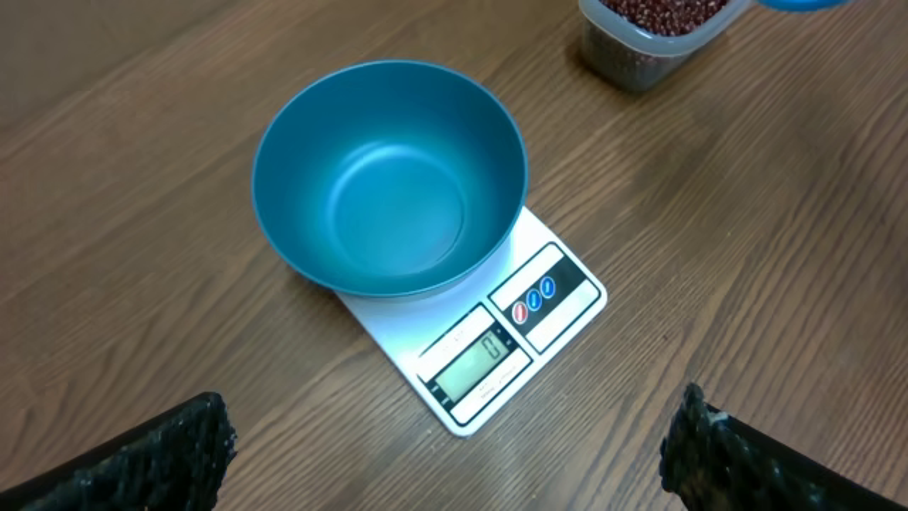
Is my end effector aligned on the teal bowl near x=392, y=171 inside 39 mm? No.
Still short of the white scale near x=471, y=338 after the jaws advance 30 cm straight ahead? No.
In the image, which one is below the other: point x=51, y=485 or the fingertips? Point x=51, y=485.
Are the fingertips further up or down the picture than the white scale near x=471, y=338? Down.
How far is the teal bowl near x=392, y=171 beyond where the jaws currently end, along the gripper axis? ~0.273 m.
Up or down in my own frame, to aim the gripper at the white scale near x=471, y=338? Down.
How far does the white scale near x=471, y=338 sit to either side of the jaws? Right: 0.011 m.
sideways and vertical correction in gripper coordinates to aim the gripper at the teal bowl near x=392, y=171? Left: 0.048 m / down: 0.024 m.
